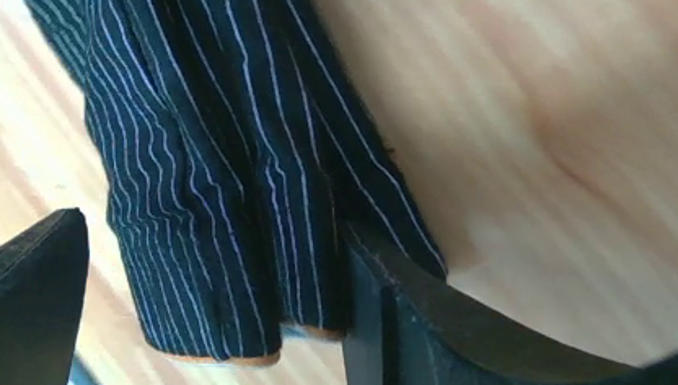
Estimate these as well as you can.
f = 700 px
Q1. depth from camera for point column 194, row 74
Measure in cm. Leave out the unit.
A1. 14.1

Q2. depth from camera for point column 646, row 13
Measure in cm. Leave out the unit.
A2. 11.1

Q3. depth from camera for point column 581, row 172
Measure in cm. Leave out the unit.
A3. 13.0

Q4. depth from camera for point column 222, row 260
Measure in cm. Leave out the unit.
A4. 15.0

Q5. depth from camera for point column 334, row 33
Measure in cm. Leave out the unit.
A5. 14.3

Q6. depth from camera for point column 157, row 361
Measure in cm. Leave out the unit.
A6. 26.4

